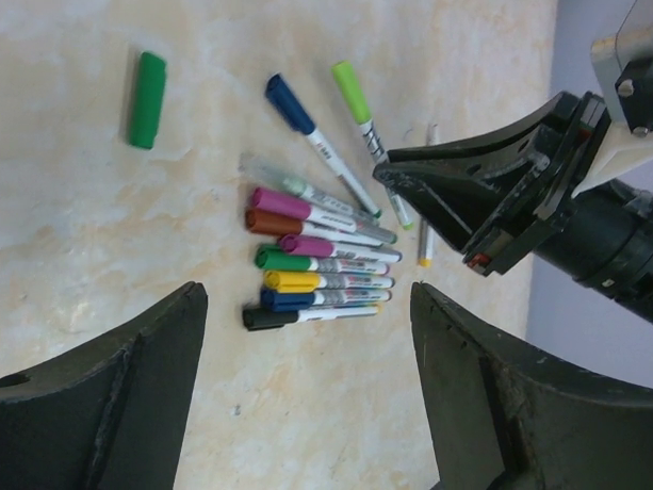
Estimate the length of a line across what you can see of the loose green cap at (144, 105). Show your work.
True span ~ 4.3 cm
Edge pixels: (138, 148), (153, 54)
Apparent span = sqrt((153 - 138)**2 + (148 - 54)**2) = 95 px
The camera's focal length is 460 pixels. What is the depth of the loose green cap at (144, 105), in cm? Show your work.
Distance = focal length * true span / apparent span = 460 * 4.3 / 95 = 20.8 cm
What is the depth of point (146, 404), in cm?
9.3
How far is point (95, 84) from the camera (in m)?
0.196
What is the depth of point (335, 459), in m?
0.355
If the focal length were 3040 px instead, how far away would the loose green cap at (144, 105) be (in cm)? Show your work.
Distance = focal length * true span / apparent span = 3040 * 4.3 / 95 = 137.6 cm
